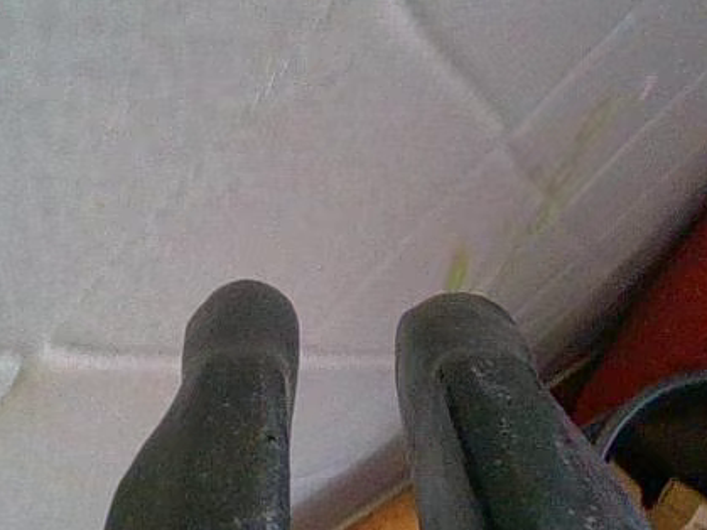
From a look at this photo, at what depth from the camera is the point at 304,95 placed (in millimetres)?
147

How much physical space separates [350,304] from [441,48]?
0.102 m

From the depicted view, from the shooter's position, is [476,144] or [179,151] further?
[476,144]

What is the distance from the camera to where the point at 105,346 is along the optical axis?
0.544ft

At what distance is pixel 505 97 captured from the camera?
198 millimetres

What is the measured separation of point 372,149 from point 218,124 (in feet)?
0.169

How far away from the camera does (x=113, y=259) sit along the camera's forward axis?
0.147m

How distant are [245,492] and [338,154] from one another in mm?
122

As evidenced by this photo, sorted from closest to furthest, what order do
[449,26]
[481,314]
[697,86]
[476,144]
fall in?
[481,314] → [449,26] → [476,144] → [697,86]

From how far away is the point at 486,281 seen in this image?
0.315m

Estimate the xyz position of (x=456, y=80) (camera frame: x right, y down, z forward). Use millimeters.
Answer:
(25, -46, 177)

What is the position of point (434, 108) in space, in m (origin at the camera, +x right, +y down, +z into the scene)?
(0.020, -0.040, 0.180)

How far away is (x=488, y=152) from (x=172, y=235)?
0.352 ft

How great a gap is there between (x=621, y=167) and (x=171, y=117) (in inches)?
9.49

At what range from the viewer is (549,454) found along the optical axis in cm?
6.4

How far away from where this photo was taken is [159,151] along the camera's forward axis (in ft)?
0.436

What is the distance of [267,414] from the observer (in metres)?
0.068

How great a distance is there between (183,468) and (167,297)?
11.4 centimetres

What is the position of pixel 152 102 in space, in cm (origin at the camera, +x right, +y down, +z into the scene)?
(-3.7, -2.9, 12.3)

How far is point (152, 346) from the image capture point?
0.179 metres

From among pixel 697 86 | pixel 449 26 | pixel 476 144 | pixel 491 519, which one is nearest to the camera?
pixel 491 519

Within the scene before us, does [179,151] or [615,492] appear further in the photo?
[179,151]

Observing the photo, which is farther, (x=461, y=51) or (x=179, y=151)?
(x=461, y=51)
